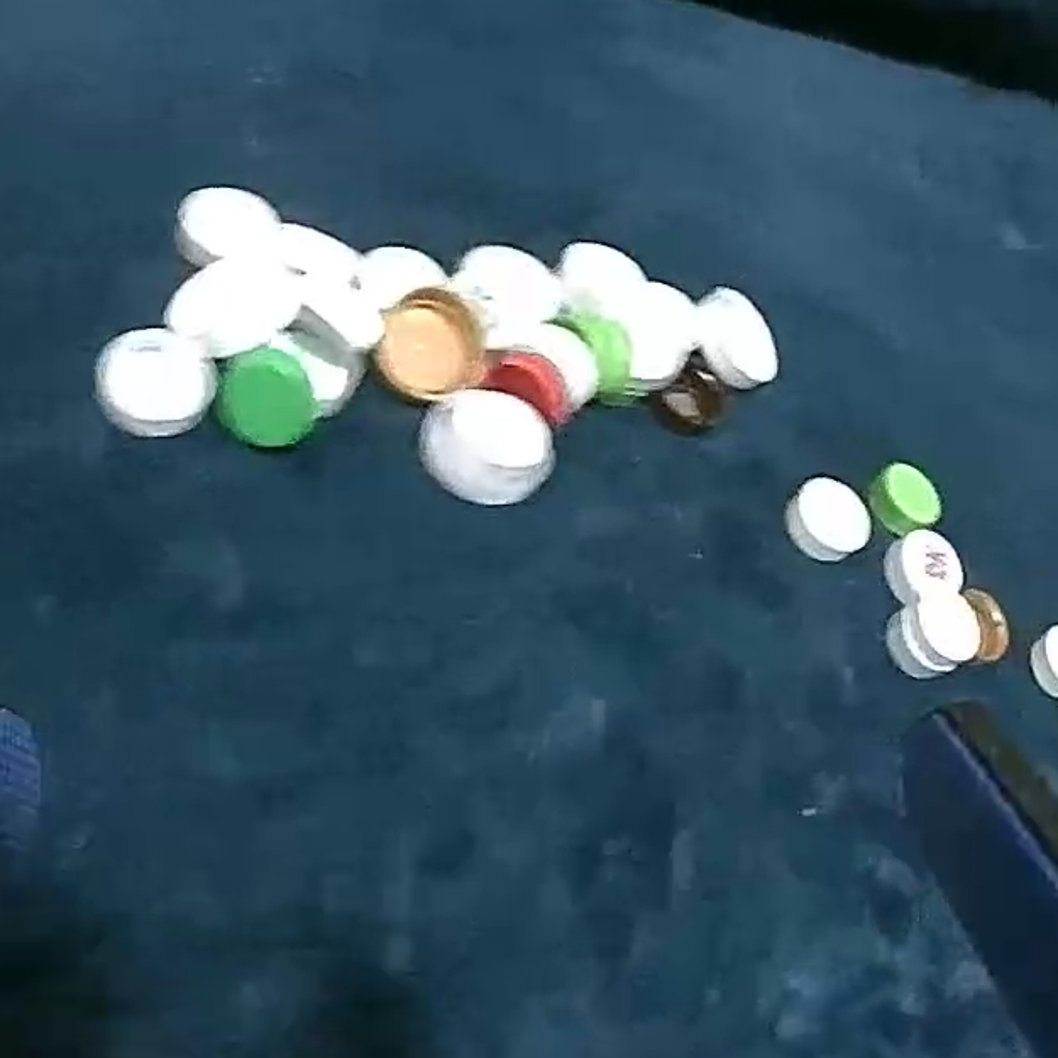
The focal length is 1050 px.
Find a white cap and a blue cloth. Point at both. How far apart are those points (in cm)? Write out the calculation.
White cap: at (151, 381), depth ≈ 30.7 cm
Blue cloth: at (471, 1001), depth ≈ 24.8 cm
Offset in the image plane ≈ 19.3 cm
Depth offset = 30.7 - 24.8 = 5.9 cm
Distance = √(offset in the image plane² + depth offset²) = √(19.3² + 5.9²) = 20.2 cm
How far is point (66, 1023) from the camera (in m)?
0.21
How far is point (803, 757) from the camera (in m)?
0.33
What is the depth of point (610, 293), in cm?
38.4
